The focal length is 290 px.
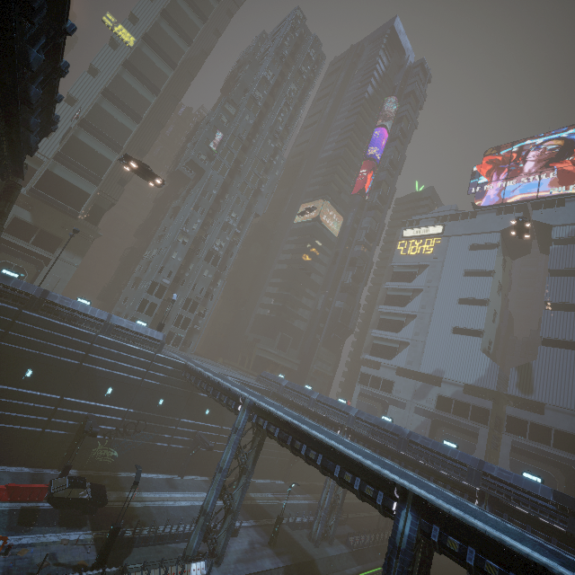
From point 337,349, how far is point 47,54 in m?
67.6

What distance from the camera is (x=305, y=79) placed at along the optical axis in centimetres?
6412

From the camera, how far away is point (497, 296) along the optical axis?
55.9 m

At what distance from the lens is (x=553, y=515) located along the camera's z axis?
19.7m

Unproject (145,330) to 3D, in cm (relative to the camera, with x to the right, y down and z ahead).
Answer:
(-1539, 461, 3108)

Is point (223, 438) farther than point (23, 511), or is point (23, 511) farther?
point (223, 438)

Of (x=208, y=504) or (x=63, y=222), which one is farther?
(x=63, y=222)

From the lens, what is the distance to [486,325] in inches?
2034

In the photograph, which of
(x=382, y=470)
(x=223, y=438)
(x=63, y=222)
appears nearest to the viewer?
(x=382, y=470)

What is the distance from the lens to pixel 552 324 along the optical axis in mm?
44375

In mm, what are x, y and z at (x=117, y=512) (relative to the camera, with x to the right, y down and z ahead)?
(-13796, 18237, 23297)

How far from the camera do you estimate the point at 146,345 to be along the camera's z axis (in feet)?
102

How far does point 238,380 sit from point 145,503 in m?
15.6

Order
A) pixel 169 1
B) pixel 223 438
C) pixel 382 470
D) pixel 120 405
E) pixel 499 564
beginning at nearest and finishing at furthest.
1. pixel 499 564
2. pixel 382 470
3. pixel 120 405
4. pixel 223 438
5. pixel 169 1

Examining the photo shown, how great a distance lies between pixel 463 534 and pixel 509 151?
2992 inches

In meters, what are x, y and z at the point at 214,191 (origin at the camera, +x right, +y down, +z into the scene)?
(-12.79, -16.71, 50.22)

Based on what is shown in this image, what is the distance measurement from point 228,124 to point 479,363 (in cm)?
6137

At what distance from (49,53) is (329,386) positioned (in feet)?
229

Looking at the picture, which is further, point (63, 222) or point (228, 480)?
point (63, 222)

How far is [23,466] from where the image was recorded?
80.2 feet

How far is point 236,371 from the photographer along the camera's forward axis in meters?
53.6

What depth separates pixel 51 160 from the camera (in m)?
37.8

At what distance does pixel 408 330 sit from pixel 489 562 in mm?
51628
